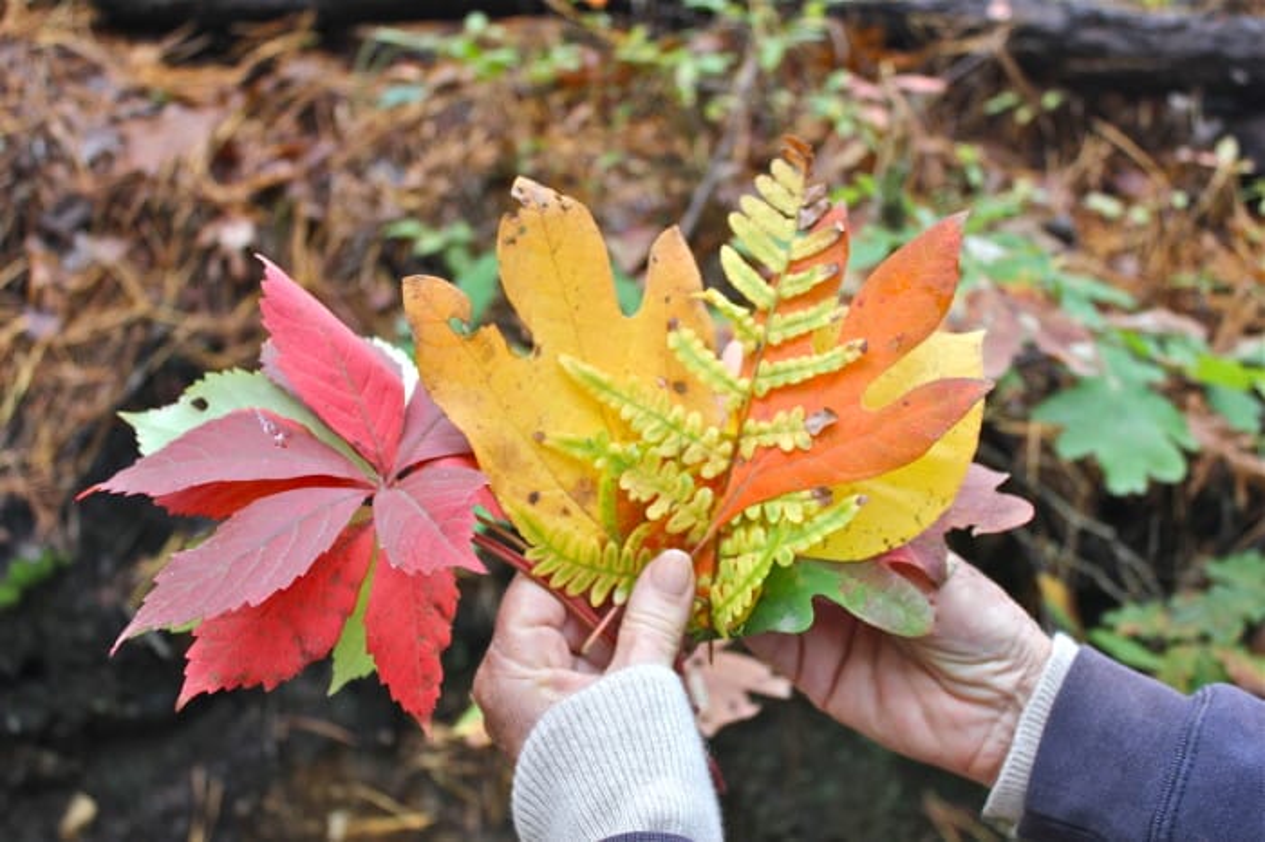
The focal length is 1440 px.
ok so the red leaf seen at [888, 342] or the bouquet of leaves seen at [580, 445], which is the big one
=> The bouquet of leaves.
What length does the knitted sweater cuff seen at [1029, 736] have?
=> About 0.090 metres.
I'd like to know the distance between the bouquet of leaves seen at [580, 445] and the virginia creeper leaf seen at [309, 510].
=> About 0.105 metres.
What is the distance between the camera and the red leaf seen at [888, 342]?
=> About 0.545 metres.
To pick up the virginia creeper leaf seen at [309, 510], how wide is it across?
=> About 0.158 metres.
